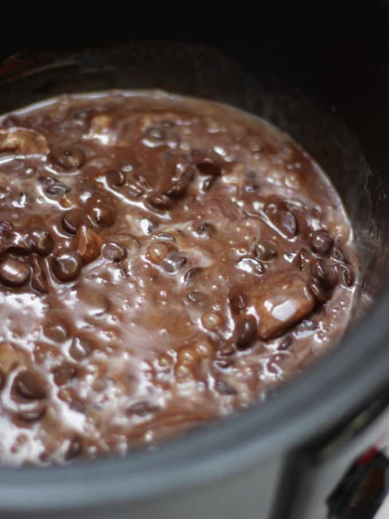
The estimated depth of the chocolate chip at 68,157 from the camera is 392mm.
In the real scene, the chocolate chip at 68,157 and the unmelted chocolate chunk at 282,304 are separated by 99mm, point to point.
The Euclidean distance from the spot at 167,238 to the spot at 220,39 measures 92mm.
Measured from the camera, the farther of the spot at 258,133 and the unmelted chocolate chunk at 282,304 is the spot at 258,133.
